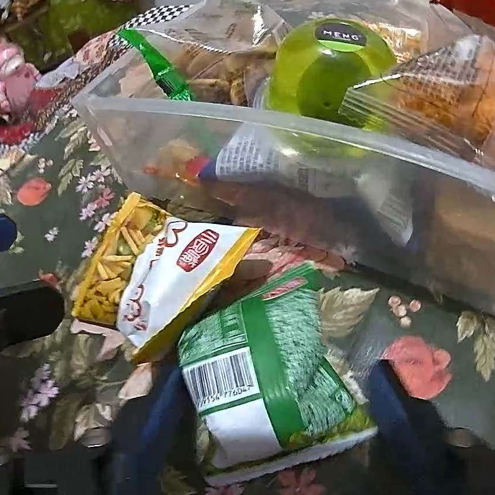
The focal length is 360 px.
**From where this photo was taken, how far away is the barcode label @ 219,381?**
The range from the camera to the barcode label @ 219,381 is 9.0 cm.

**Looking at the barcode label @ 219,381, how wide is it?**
The width of the barcode label @ 219,381 is 1.3 cm.

